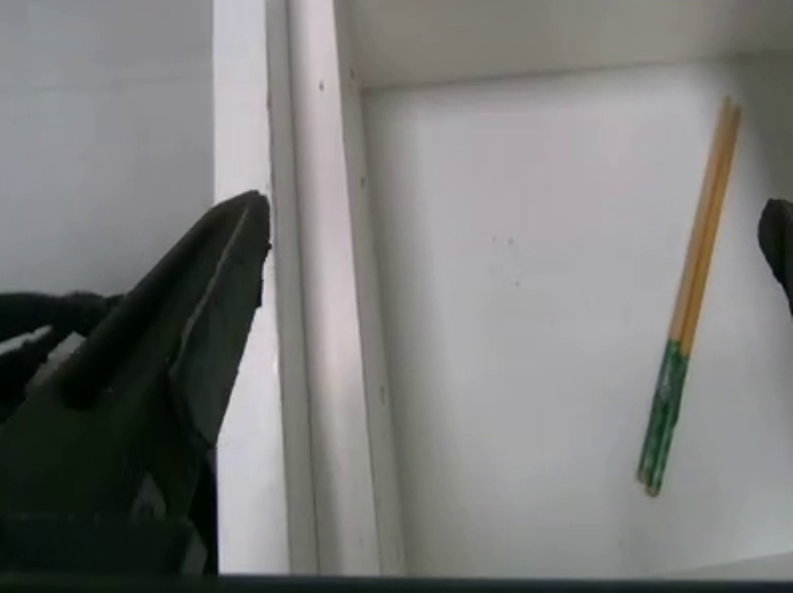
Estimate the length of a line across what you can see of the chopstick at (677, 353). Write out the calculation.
Real span ≈ 24.2 cm
Endpoints: (647, 491), (732, 102)
Apparent span = √((732 - 647)² + (491 - 102)²) = 398 px
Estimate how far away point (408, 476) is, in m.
0.332
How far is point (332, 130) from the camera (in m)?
0.253
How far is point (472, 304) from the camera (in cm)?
36.5
